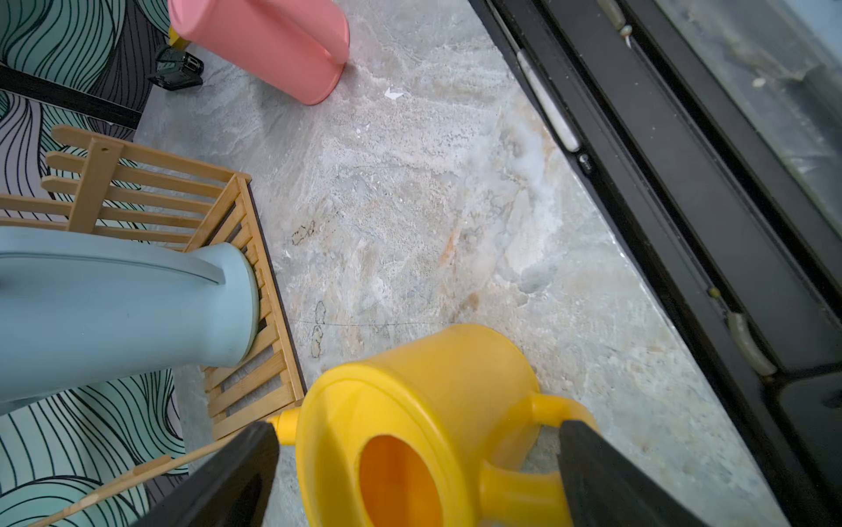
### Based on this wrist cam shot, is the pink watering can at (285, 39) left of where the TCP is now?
yes

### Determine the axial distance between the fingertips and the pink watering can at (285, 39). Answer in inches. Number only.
9.6

